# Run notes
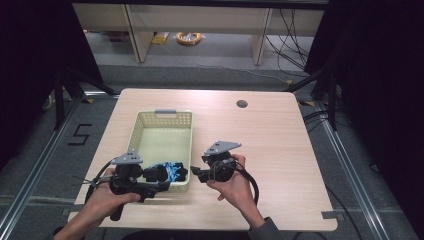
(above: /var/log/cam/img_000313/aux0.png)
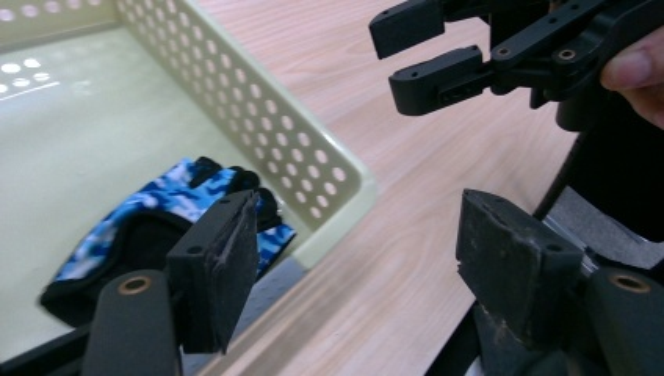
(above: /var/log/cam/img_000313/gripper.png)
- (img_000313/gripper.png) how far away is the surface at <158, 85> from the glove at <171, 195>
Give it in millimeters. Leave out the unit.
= 125
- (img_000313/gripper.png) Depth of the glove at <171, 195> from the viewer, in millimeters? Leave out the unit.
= 201
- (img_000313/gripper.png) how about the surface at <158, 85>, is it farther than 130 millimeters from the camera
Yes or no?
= yes
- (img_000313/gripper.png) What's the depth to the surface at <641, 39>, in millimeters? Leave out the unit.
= 145
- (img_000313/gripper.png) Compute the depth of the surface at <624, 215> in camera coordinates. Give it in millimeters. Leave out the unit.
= 1311
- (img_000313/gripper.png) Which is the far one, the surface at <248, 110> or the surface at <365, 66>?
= surface at <365, 66>
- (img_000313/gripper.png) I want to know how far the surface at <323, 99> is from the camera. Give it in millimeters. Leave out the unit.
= 328
